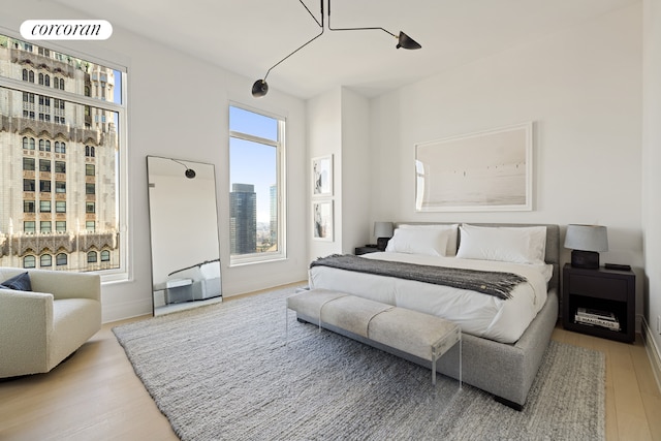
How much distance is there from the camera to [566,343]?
8.42 ft

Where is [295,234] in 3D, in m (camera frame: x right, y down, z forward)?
(-0.60, 0.25, 5.03)

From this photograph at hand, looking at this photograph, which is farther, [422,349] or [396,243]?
[396,243]

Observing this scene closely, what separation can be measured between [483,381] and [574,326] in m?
1.73

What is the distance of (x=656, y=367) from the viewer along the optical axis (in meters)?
2.04

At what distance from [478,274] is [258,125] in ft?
12.6

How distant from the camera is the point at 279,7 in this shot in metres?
2.85

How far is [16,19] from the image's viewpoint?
266 cm

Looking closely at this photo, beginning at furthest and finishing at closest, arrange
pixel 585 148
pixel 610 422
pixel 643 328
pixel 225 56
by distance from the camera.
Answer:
pixel 225 56
pixel 585 148
pixel 643 328
pixel 610 422

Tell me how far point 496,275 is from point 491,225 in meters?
1.65

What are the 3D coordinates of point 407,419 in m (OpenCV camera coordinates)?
(0.43, 1.11, 1.60)

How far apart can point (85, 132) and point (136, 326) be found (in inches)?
85.1

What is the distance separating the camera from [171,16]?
3.01 m

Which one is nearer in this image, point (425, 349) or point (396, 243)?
point (425, 349)

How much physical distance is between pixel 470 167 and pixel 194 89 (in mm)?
3803

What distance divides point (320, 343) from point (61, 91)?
3616 mm

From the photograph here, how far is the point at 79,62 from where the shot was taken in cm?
309

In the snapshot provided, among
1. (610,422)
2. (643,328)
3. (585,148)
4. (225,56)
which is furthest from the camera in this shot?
(225,56)

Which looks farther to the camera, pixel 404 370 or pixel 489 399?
pixel 404 370

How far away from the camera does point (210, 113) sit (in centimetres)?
396

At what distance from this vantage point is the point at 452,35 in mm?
3287

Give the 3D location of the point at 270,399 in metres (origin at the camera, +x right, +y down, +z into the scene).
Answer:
(-0.38, 1.11, 1.80)

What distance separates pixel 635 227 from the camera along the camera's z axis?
9.29 ft
